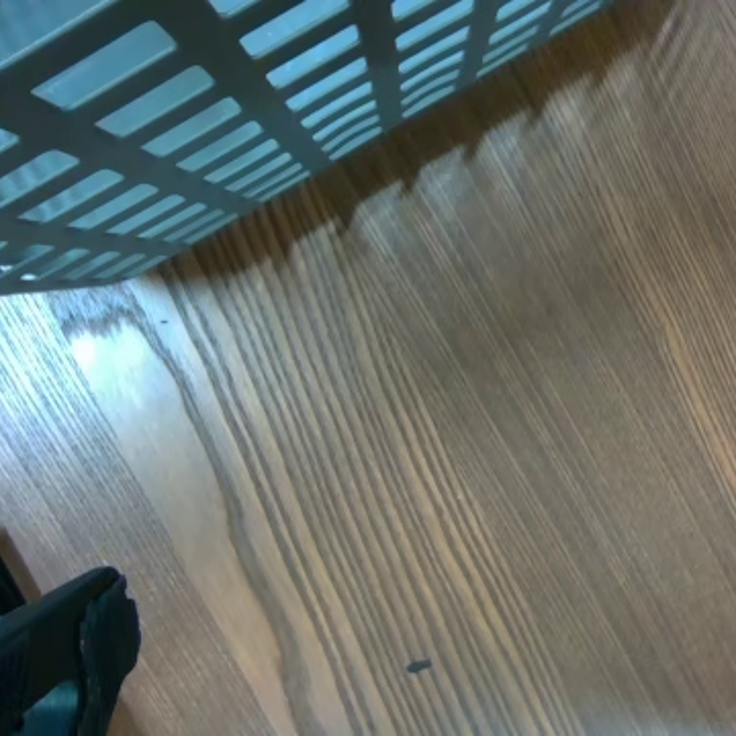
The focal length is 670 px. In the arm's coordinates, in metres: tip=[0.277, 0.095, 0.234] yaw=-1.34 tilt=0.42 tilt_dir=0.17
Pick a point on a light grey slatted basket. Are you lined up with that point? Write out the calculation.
Light grey slatted basket: pixel (50, 133)
Spot straight below the gripper: (452, 420)
Error right in the picture ≈ -0.086 m
Error up in the picture ≈ 0.081 m
Picture right, in the arm's axes = (cos(yaw), sin(yaw)) = (cos(-1.34), sin(-1.34)) = (0.229, -0.973)
Picture up, in the arm's axes = (-sin(yaw), cos(yaw)) = (0.973, 0.229)
Move = error right * picture right + error up * picture up = -0.086 * (0.229, -0.973) + 0.081 * (0.973, 0.229) = (0.059, 0.102) m
New position = tip + move = (0.277, 0.095) + (0.059, 0.102) = (0.336, 0.197) m
Distance to move = sqrt(0.059^2 + 0.102^2) = 0.118 m
Lined up (within 0.02 m)? 0.118 >= 0.02, so no
